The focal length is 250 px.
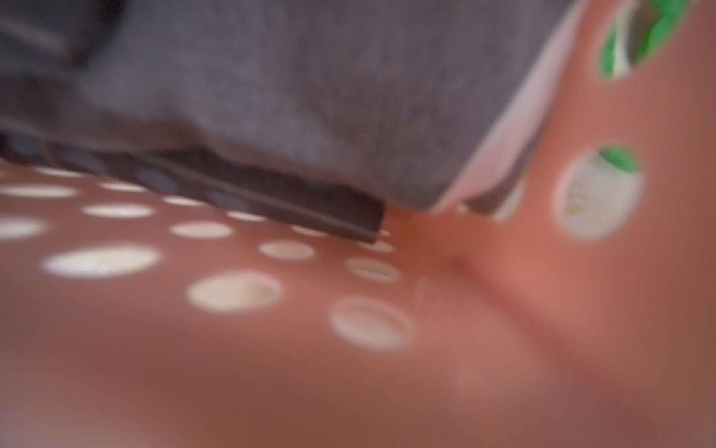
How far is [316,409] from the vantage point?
42 mm

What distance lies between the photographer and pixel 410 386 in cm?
5.2

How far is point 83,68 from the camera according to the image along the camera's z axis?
1.74 inches

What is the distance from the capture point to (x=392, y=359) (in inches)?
2.18

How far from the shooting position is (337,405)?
1.72 inches
